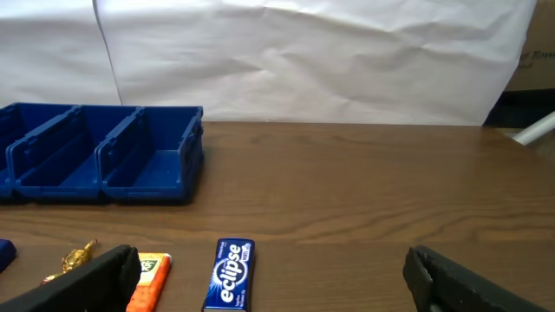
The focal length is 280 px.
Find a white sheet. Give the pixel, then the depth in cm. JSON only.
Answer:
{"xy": [303, 60], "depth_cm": 55.8}

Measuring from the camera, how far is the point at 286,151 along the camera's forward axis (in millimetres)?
514

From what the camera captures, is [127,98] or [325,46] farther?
[127,98]

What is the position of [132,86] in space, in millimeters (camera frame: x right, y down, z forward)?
(-290, -147, 570)

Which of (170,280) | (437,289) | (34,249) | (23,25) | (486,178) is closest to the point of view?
(437,289)

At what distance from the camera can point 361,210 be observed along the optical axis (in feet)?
1.25

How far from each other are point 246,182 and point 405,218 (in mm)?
224

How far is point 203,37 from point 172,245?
386mm

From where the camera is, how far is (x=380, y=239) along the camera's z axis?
0.33 meters

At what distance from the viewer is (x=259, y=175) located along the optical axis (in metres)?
0.44

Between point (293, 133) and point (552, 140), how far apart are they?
1.811ft

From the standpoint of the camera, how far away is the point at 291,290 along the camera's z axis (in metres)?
0.27

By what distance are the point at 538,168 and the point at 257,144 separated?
498 millimetres

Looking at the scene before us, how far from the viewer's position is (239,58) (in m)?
0.55

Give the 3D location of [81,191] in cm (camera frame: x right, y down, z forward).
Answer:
(-23.9, 4.1, 34.6)

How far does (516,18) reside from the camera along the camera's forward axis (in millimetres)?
538

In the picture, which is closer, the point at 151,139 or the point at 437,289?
the point at 437,289

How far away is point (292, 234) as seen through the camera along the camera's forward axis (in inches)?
13.29
